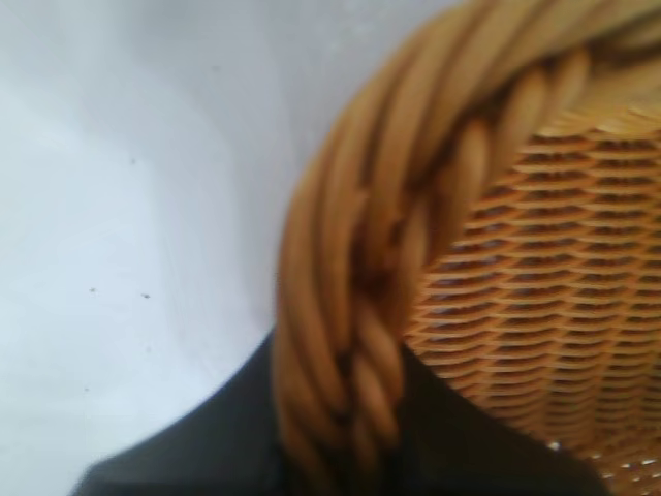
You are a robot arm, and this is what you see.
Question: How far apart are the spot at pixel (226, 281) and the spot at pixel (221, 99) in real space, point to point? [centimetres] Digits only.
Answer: 5.6

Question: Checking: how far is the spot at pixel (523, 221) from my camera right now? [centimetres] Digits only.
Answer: 15.8

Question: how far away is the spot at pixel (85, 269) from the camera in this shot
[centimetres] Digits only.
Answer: 15.6

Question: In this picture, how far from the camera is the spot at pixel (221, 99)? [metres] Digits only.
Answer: 0.149

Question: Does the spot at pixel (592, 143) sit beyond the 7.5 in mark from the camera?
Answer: Nope

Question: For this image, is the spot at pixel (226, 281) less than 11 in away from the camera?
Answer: Yep

